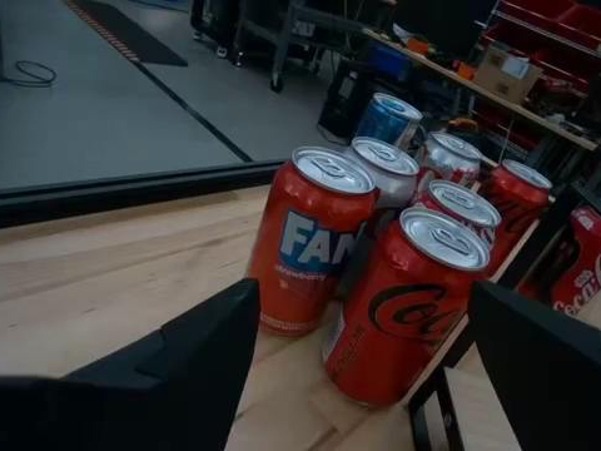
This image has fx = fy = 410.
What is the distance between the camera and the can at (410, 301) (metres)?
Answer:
0.219 metres
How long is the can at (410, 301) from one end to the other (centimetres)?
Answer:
12.9 centimetres
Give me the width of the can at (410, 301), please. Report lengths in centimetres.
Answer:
6.1 centimetres
